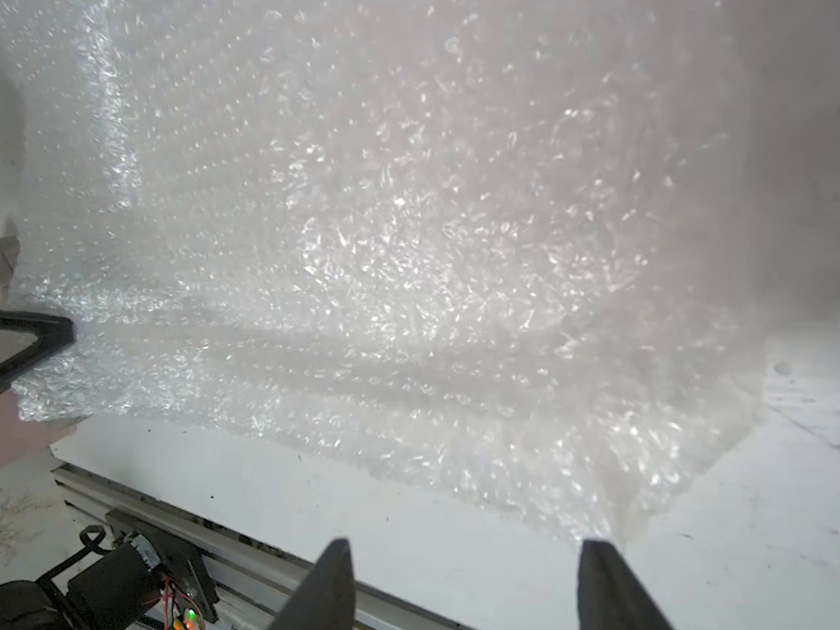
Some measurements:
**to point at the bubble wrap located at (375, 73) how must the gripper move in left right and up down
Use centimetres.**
Left 3 cm / up 7 cm

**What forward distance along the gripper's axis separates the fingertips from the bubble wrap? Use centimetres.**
11 cm

